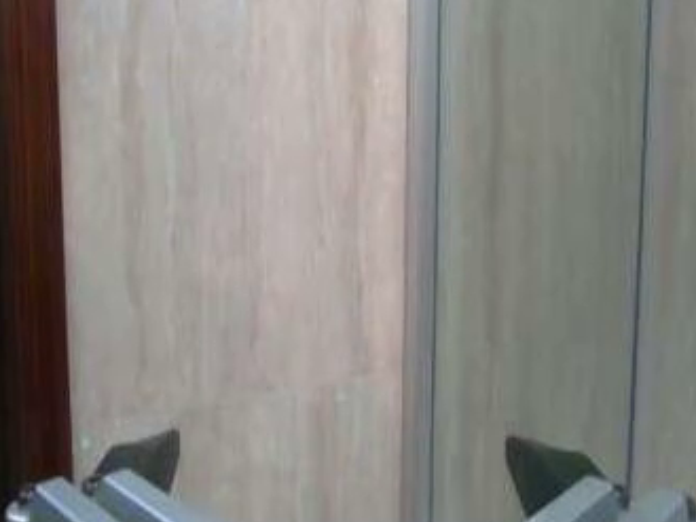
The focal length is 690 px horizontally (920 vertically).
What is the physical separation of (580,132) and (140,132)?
0.515 m

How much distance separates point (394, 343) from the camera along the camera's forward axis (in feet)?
3.271

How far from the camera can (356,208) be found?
0.962 m

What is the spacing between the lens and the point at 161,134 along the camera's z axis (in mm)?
836

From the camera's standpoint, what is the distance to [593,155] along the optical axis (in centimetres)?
76.3

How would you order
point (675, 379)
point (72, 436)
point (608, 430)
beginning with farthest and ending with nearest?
point (72, 436)
point (608, 430)
point (675, 379)

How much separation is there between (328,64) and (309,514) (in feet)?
1.523

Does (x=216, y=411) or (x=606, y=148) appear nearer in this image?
(x=606, y=148)

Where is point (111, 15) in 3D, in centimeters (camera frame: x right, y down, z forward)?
(-28.4, -22.0, 79.8)

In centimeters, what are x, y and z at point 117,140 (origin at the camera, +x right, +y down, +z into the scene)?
(-28.0, -10.9, 81.3)

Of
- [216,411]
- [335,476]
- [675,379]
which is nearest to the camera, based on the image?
[675,379]

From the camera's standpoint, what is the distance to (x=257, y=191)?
35.27 inches

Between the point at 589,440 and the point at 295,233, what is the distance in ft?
1.336

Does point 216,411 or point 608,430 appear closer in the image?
point 608,430

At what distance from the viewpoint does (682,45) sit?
26.61 inches

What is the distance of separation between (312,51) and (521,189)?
306 mm

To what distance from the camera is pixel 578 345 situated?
79.0 centimetres

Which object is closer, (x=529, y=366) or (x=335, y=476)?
(x=529, y=366)

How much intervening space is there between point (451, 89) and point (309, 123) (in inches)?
7.92

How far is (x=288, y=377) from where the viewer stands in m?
0.929

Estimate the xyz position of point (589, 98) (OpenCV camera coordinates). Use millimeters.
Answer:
(263, -134, 763)

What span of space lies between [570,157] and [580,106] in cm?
4.4

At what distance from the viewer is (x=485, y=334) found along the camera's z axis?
0.924 meters
